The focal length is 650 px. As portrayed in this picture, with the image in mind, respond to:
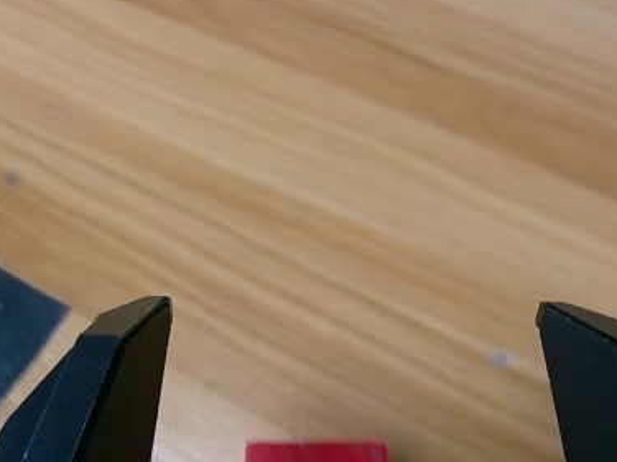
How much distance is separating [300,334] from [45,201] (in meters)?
0.121

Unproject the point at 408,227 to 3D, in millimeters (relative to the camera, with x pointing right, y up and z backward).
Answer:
(38, 1, -246)

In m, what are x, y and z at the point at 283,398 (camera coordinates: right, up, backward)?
(-0.009, -0.057, -0.216)

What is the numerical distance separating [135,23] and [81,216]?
0.105 m

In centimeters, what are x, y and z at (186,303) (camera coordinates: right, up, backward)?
(-4.5, -2.7, -23.6)

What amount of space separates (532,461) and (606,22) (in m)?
0.196

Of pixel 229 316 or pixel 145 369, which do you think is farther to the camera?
pixel 229 316

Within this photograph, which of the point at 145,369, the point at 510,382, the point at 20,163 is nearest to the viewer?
the point at 145,369

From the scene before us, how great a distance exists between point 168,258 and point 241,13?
0.424 ft

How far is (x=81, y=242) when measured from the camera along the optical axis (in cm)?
25.3

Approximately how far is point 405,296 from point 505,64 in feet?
0.385

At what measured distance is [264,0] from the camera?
0.311m

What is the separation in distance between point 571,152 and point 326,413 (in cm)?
14.1

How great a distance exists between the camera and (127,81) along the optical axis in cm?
29.3

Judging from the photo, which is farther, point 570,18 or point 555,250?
point 570,18

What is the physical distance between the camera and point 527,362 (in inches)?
8.49

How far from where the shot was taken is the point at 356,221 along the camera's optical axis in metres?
0.249

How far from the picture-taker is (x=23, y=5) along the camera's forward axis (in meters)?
0.323

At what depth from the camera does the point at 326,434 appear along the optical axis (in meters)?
0.208

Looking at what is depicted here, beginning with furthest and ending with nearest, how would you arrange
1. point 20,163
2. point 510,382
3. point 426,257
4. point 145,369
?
point 20,163
point 426,257
point 510,382
point 145,369

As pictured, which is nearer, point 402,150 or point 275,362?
point 275,362

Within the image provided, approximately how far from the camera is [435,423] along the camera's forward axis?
20.8cm

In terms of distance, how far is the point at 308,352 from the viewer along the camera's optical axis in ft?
0.733
